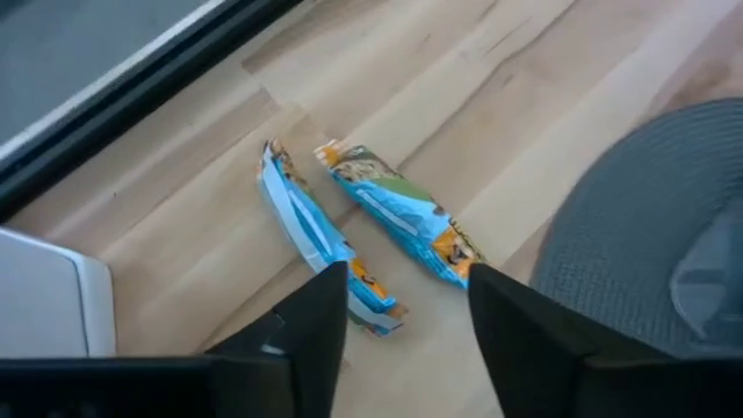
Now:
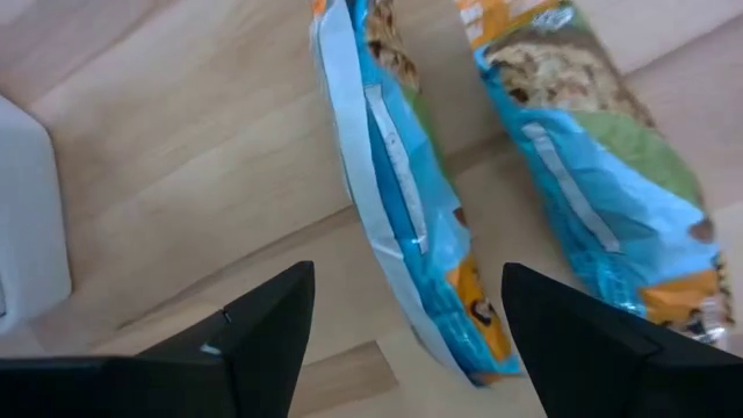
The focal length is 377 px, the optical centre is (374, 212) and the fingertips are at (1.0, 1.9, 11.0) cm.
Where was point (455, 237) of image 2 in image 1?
[346, 250]
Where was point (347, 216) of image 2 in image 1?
[293, 265]
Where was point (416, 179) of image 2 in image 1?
[318, 224]
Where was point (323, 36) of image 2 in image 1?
[264, 177]
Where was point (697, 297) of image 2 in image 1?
[452, 240]
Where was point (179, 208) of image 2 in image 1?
[194, 288]
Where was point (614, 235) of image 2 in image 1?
[410, 225]
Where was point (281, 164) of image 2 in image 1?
[251, 247]
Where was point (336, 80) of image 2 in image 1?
[273, 191]
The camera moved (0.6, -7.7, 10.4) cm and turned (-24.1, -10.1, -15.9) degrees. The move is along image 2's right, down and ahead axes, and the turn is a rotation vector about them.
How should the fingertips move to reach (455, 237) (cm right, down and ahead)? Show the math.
Match in image 1: (346, 250)
Lens distortion: small
With the camera's turn undone = (346, 250) rotated by (24.1, 10.1, 15.9) degrees = (426, 88)
Shift in y = 88 - 237 = -149 px
Pixels from centre = 88 - 212 = -124 px
Depth = (focal length · move down - pixels from centre · move ahead) / shift = (377 · (-7.7) - (-124) · 10.4) / (-149) = (-2902.9 - (-1289.6)) / (-149) = -1613.3 / (-149) = 10.8 cm
Right of the camera = (x - centre x) · depth / focal length = (455 - 374) · 10.8 / 377 = 2.3 cm
Down from the camera = (y - centre y) · depth / focal length = (237 - 212) · 10.8 / 377 = 0.7 cm
From the fingertips = (right, down, depth) - fingertips = (2.3, 0.7, 10.8) - (1.0, 1.9, 11.0) = (1.3, -1.2, -0.2) cm
Would the fingertips close on that exact spot? maybe
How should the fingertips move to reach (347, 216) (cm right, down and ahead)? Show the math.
Match in image 1: (293, 265)
Lens distortion: small
With the camera's turn undone = (293, 265) rotated by (24.1, 10.1, 15.9) degrees = (370, 90)
Shift in y = 90 - 216 = -126 px
Pixels from centre = 90 - 212 = -122 px
Depth = (focal length · move down - pixels from centre · move ahead) / shift = (377 · (-7.7) - (-122) · 10.4) / (-126) = (-2902.9 - (-1268.8)) / (-126) = -1634.1 / (-126) = 13.0 cm
Right of the camera = (x - centre x) · depth / focal length = (347 - 374) · 13.0 / 377 = -0.9 cm
Down from the camera = (y - centre y) · depth / focal length = (216 - 212) · 13.0 / 377 = 0.1 cm
From the fingertips = (right, down, depth) - fingertips = (-0.9, 0.1, 13.0) - (1.0, 1.9, 11.0) = (-1.9, -1.8, 2.0) cm
Would the fingertips close on that exact spot? no
